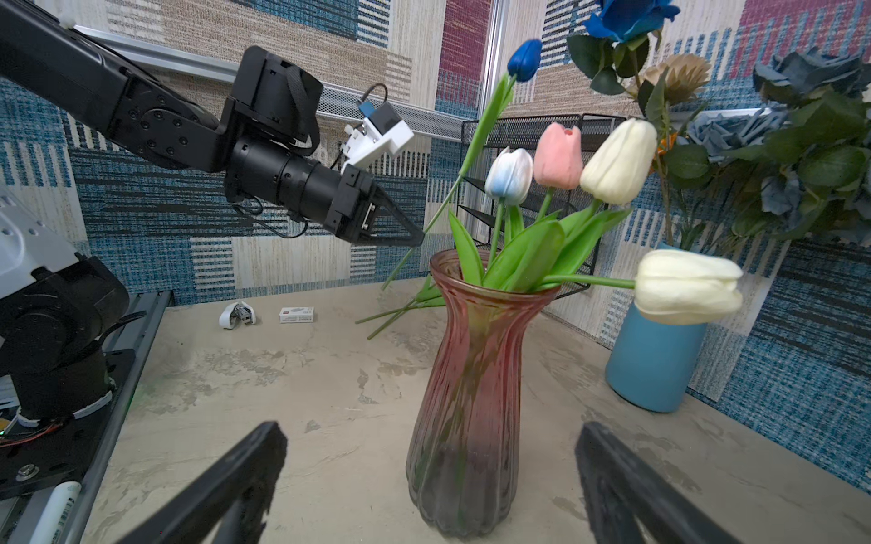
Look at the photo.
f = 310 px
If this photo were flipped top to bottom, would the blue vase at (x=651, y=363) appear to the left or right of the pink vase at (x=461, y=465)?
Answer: right
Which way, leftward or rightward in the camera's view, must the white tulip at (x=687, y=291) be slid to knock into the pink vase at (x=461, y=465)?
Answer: leftward
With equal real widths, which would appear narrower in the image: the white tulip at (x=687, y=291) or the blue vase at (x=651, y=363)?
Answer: the blue vase
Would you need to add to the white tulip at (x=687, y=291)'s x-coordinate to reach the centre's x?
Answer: no
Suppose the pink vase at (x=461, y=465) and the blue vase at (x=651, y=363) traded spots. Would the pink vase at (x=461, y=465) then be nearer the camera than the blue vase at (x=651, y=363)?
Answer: no
